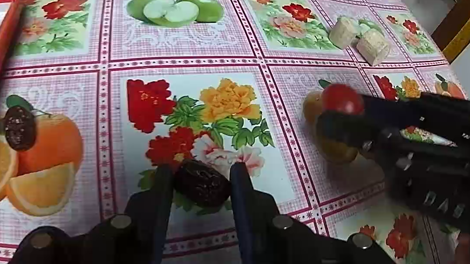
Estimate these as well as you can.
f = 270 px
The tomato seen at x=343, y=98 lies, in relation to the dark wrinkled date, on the right side of it in the image.
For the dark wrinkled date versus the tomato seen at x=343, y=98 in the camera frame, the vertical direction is down.
